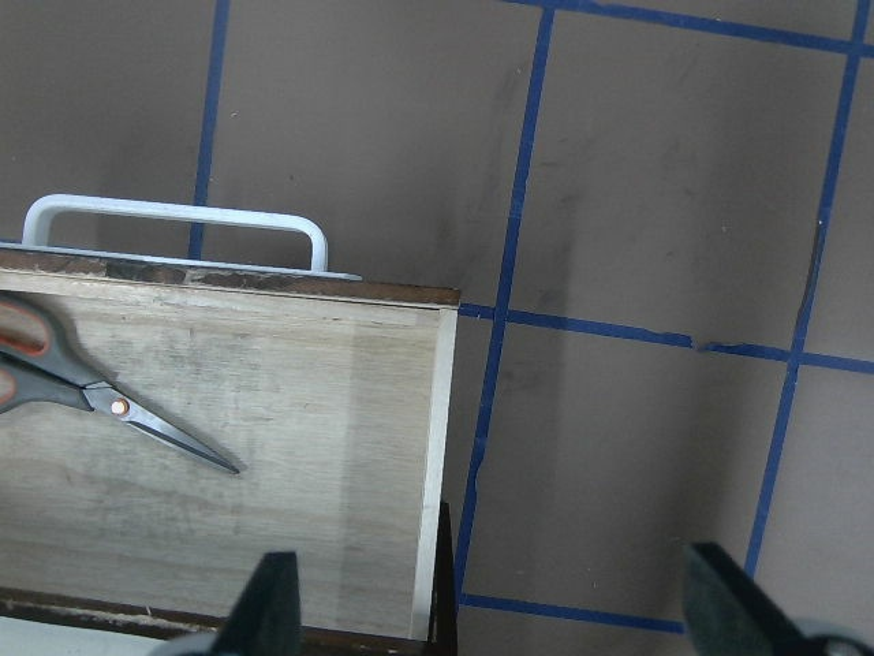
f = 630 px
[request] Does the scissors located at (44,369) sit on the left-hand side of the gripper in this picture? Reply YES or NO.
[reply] YES
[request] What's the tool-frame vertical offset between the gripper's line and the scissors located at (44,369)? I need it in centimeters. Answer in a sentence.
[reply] It's 1.2 centimetres up.
